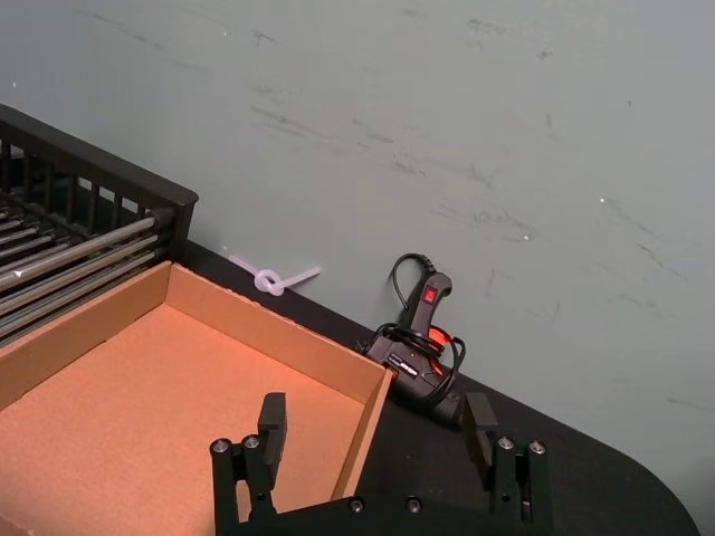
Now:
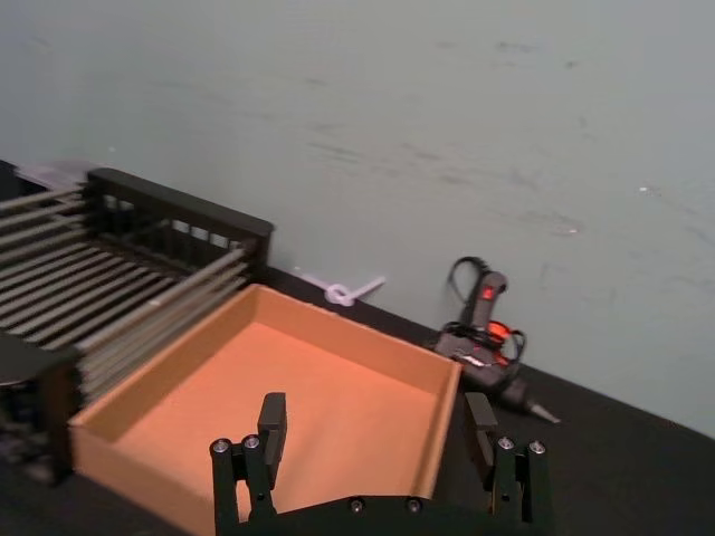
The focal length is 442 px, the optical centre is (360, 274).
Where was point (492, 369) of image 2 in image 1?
[426, 379]
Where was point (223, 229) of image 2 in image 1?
[136, 193]
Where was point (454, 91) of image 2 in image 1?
[416, 68]
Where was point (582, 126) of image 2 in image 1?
[547, 126]
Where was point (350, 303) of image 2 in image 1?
[280, 292]
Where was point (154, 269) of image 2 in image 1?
[46, 232]
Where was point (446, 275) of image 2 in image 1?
[388, 271]
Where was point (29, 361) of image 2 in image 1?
out of view
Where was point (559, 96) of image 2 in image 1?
[527, 90]
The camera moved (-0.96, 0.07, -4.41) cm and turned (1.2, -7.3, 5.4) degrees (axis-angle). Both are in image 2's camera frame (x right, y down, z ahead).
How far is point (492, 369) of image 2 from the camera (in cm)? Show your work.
Same point in image 1: (426, 379)
Lens distortion: small
With the camera's turn undone = (426, 379) rotated by (-1.2, 7.3, -5.4) degrees = (496, 382)
Disparity in y = 382 - 369 = 13 px
Pixels from centre = 382 - 274 = 108 px
Depth = (focal length · move down - pixels from centre · move ahead) / disparity = (442 · 0.07 - 108 · (-4.41)) / 13 = (30.94 - (-476.28)) / 13 = 507.22 / 13 = 39.0 cm
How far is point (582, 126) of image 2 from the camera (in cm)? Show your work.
Same point in image 1: (547, 126)
Lens distortion: small
With the camera's turn undone = (547, 126) rotated by (-1.2, 7.3, -5.4) degrees = (600, 107)
Disparity in y = 107 - 126 = -19 px
Pixels from centre = 107 - 274 = -167 px
Depth = (focal length · move down - pixels from centre · move ahead) / disparity = (442 · 0.07 - (-167) · (-4.41)) / (-19) = (30.94 - 736.47) / (-19) = -705.53 / (-19) = 37.1 cm
